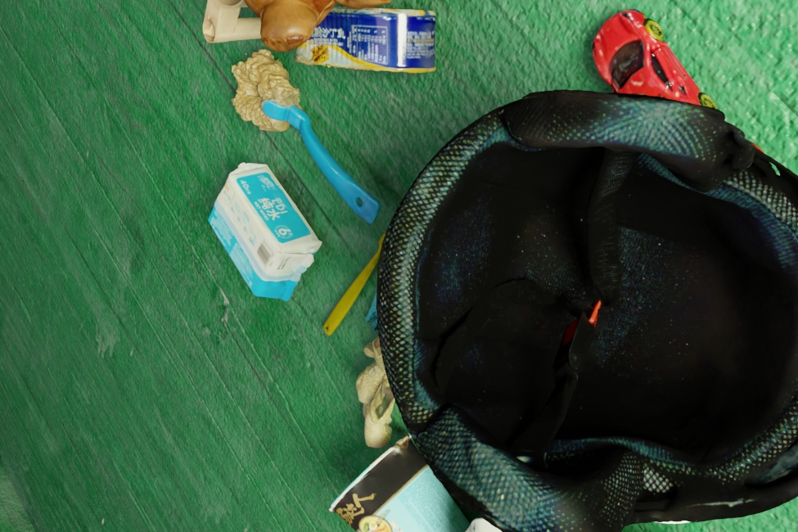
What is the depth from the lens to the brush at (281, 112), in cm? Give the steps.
Opposite edges: (252, 53), (370, 223)
Physical span parallel to the image plane ~ 20.4 cm
Apparent span = sqrt((370 - 252)**2 + (223 - 53)**2) = 207 px
Focal length ~ 750 px
Depth = focal length * physical span / apparent span = 750 * 20.4 / 207 = 73.9 cm
